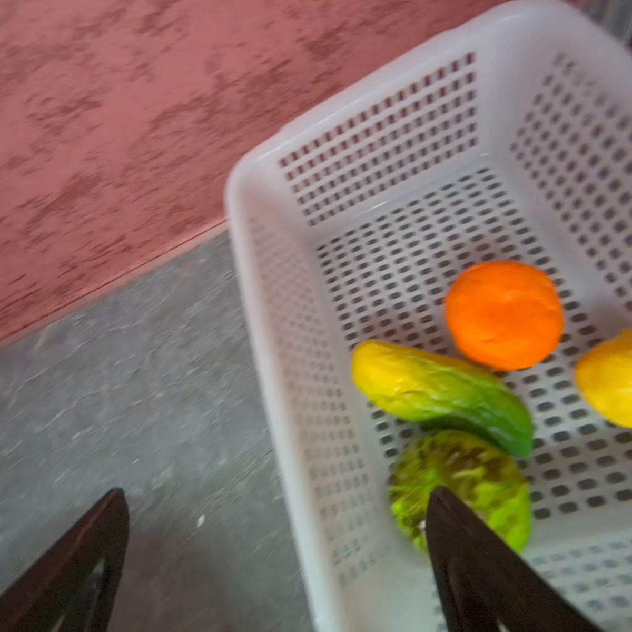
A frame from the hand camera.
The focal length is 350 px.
Seen from the wrist camera, the basket located at column 374, row 138 is offset from the fingertips by 0.08 m right.
In the wrist camera image, the vertical offset of the basket located at column 374, row 138 from the gripper's pointing line is 0.08 m up.
The along-axis distance from the fingertips to the basket located at column 374, row 138 works out to 0.27 m.
